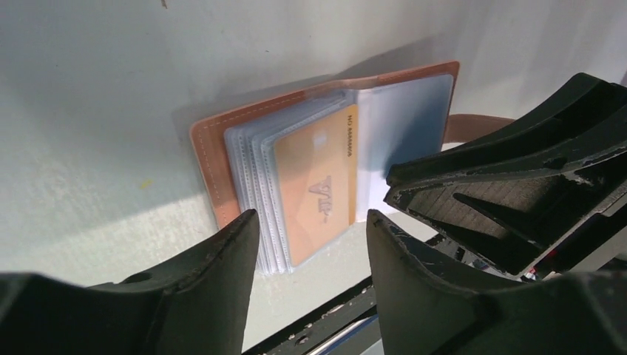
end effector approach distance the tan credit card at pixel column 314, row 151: 1.2 inches
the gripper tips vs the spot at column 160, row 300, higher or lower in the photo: higher
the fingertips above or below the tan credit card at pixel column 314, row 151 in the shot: below
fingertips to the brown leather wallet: 6.5 inches
